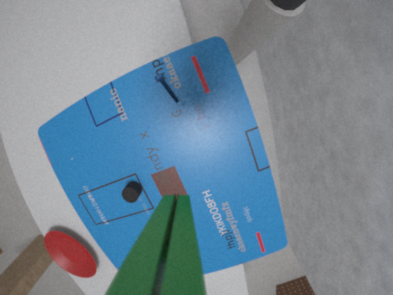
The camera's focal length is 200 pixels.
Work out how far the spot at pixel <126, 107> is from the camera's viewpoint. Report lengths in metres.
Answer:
About 0.333 metres.
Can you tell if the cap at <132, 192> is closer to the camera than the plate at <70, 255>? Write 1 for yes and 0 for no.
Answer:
1
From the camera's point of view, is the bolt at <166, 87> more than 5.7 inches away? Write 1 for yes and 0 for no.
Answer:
1
